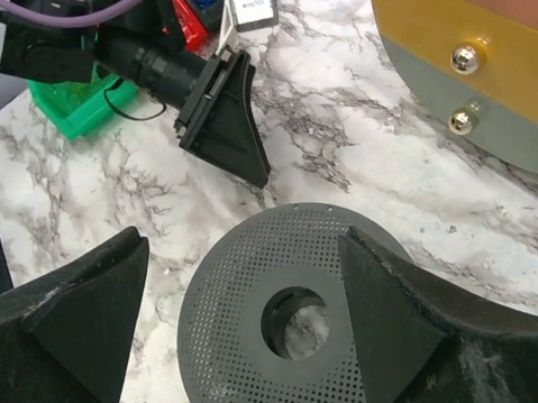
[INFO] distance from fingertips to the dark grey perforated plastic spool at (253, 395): 21.9 cm
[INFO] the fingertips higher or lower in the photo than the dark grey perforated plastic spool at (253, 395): higher
